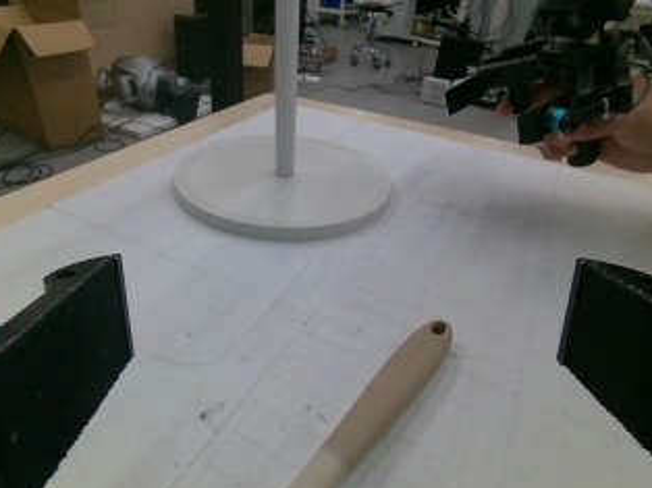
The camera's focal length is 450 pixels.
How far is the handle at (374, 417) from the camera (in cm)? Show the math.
Physical size: about 2.0 cm
Edges: (355, 401), (388, 429)
Apparent size = sqrt((388 - 355)^2 + (429 - 401)^2) = 43 px
Distance = focal length * physical size / apparent size = 450 * 2.0 / 43 = 20.9 cm
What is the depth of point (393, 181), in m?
0.468
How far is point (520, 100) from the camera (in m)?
0.381
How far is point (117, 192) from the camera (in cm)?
41.6
